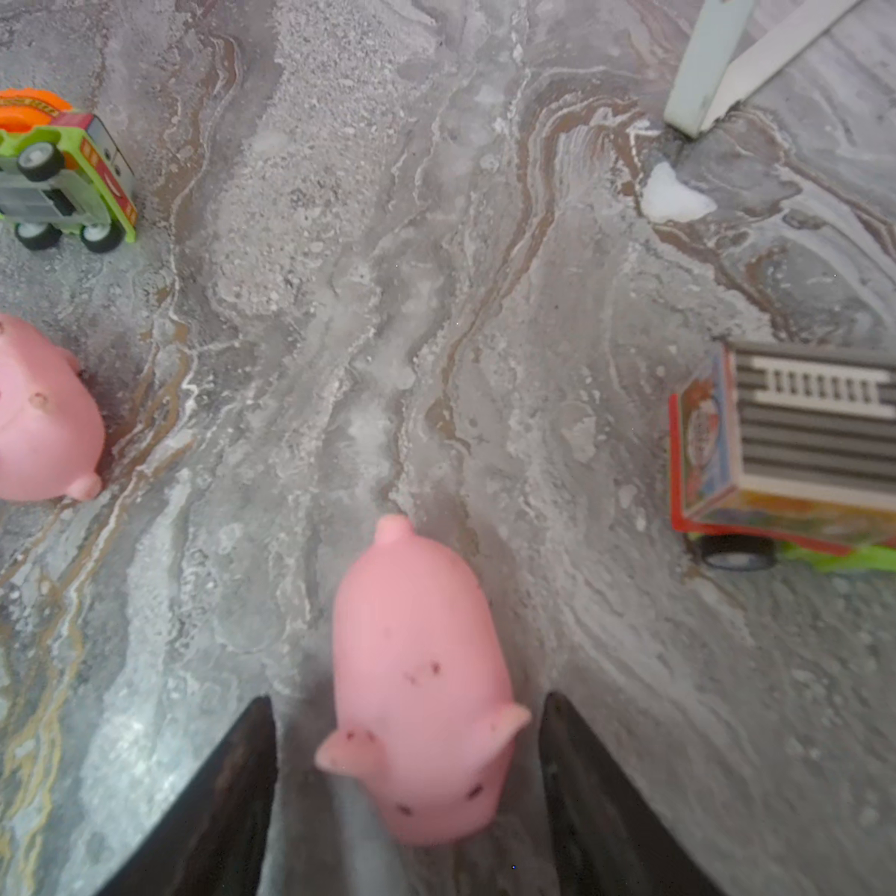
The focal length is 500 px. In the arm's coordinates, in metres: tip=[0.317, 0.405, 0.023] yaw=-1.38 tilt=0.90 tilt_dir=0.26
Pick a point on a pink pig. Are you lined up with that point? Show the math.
Pink pig: pixel (411, 614)
Going straight down, the gripper lands at: (404, 727)
Error right in the picture: about 0.002 m
Error up in the picture: about 0.017 m
Picture right, in the arm's axes = (cos(yaw), sin(yaw)) = (cos(-1.38), sin(-1.38)) = (0.190, -0.982)
Picture up, in the arm's axes = (-sin(yaw), cos(yaw)) = (0.982, 0.190)
Move = error right * picture right + error up * picture up = 0.002 * (0.190, -0.982) + 0.017 * (0.982, 0.190) = (0.017, 0.001) m
Goal = tip + move = (0.317, 0.405) + (0.017, 0.001) = (0.334, 0.406) m
Length of the move = sqrt(0.017^2 + 0.001^2) = 0.017 m
Lined up (within 0.02 m)? 0.017 < 0.02, so yes
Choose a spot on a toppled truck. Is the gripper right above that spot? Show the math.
Toppled truck: pixel (45, 173)
Going straight down, the gripper lands at: (404, 727)
Error right in the picture: about -0.094 m
Error up in the picture: about 0.120 m
Picture right, in the arm's axes = (cos(yaw), sin(yaw)) = (cos(-1.38), sin(-1.38)) = (0.190, -0.982)
Picture up, in the arm's axes = (-sin(yaw), cos(yaw)) = (0.982, 0.190)
Move = error right * picture right + error up * picture up = -0.094 * (0.190, -0.982) + 0.120 * (0.982, 0.190) = (0.100, 0.115) m
Goal = tip + move = (0.317, 0.405) + (0.100, 0.115) = (0.417, 0.520) m
Length of the move = sqrt(0.100^2 + 0.115^2) = 0.152 m
Lined up (within 0.02 m)? 0.152 >= 0.02, so no
